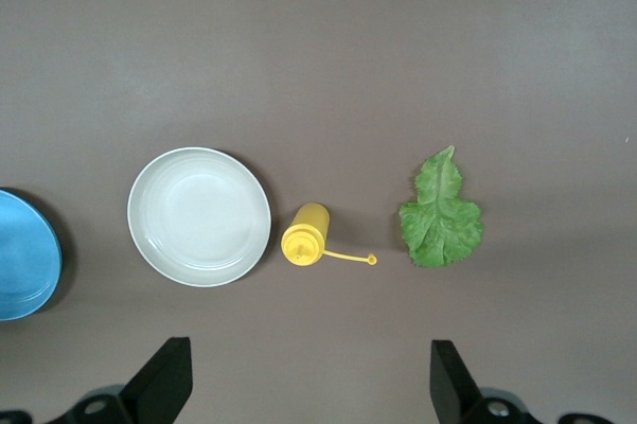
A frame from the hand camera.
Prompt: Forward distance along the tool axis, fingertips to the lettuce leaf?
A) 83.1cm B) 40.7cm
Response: B)

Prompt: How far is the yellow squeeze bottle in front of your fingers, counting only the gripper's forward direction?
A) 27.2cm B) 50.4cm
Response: A)

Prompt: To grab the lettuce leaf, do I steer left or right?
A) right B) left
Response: A)

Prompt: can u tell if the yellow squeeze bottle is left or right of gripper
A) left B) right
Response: A)

